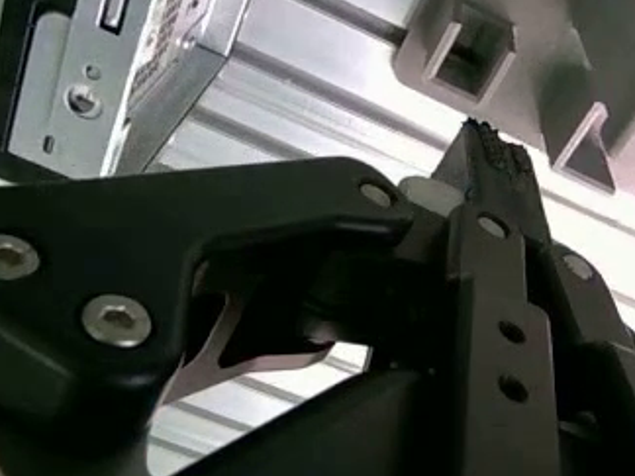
is the point at <504, 67> more distant from the lens than the point at <36, 218> -> yes
Are the camera and the point at <312, 14> less than 30 cm apart? -> no
From the camera's viewpoint, is the point at <206, 361> closer in than the point at <400, 0>? -> yes
From the camera, how far is the point at <512, 177>? Answer in a sentence. -> That's 14.7 cm.
How far off is the point at <214, 95> from whoever took this picture? Tell me briefly. -> Close to 38.9 cm.
Please estimate how far the point at <206, 361> lies from the point at <312, 14>. Tell me briefly. -> ~28.1 cm
How far from the point at <512, 177> is the point at <214, 95>? Tell me briefly. -> Close to 26.3 cm.
